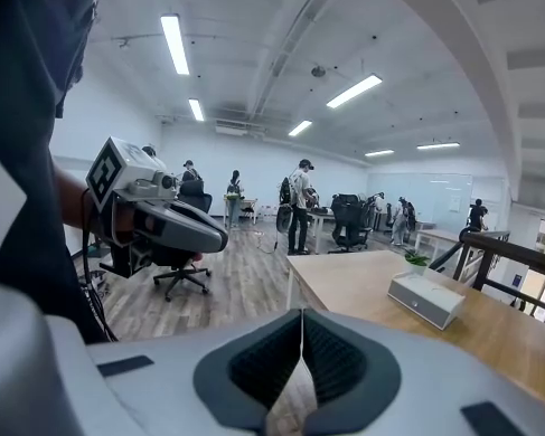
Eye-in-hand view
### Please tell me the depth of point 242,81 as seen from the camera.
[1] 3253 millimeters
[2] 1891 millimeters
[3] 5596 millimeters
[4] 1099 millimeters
[1] 3253 millimeters

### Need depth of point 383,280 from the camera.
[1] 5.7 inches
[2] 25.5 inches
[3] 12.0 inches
[2] 25.5 inches

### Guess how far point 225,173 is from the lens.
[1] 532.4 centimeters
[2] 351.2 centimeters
[1] 532.4 centimeters

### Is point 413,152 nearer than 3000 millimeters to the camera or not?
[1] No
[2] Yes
[1] No

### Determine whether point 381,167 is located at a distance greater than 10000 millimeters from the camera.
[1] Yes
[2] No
[2] No

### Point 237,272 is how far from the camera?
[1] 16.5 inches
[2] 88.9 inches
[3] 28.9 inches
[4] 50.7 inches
[2] 88.9 inches

